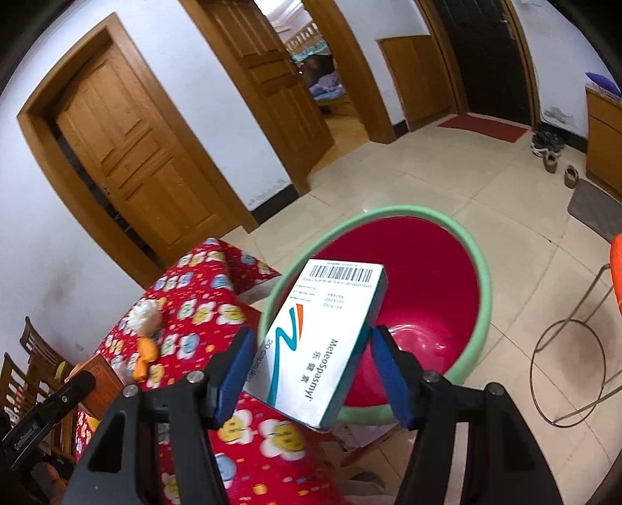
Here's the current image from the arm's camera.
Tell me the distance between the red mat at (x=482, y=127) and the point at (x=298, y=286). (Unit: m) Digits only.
2.213
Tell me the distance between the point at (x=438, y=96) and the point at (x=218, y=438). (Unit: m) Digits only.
2.584
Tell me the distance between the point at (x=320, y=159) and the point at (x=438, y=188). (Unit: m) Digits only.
1.236
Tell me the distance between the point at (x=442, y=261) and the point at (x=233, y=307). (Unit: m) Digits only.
0.259
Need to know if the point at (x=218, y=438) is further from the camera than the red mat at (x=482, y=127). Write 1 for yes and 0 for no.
0
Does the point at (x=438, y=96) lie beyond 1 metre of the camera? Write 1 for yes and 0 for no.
1
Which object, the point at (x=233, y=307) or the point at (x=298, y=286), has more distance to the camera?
point at (x=233, y=307)
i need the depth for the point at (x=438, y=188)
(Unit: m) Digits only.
1.096
